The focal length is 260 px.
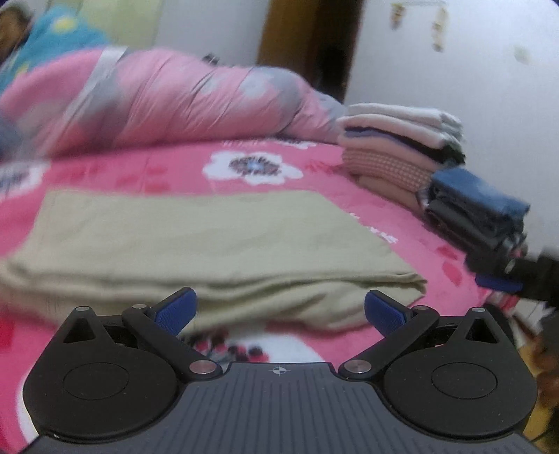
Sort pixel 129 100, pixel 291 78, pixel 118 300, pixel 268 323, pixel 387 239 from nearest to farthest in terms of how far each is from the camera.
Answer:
1. pixel 118 300
2. pixel 268 323
3. pixel 387 239
4. pixel 129 100
5. pixel 291 78

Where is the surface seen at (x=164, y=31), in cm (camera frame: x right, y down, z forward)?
(-104.3, -177.8, 165.6)

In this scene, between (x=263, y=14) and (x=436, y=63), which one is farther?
(x=263, y=14)

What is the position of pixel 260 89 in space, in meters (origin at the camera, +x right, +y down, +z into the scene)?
(-0.065, -0.446, 0.743)

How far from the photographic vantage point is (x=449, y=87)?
1.131 m

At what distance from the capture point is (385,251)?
1.030 feet

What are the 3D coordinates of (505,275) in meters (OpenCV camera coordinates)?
(0.220, 0.044, 0.186)

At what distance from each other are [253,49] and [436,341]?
2.722m

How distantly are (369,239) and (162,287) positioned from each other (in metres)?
0.254

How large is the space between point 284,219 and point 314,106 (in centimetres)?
79.6

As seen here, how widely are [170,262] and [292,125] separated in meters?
0.833

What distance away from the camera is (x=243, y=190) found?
1.515 ft

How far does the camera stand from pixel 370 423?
0.041 m

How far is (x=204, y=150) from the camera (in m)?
0.636

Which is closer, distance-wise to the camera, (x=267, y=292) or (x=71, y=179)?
(x=267, y=292)

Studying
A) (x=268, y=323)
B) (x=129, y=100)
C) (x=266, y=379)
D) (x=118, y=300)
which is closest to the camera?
(x=266, y=379)

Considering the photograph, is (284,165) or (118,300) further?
(284,165)

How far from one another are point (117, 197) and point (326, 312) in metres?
0.267

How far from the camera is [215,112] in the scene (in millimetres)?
654

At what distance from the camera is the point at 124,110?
493mm

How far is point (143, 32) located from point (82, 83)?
166.1 centimetres

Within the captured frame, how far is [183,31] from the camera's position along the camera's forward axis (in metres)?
1.742

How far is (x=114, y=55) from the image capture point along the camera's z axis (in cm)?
46.0
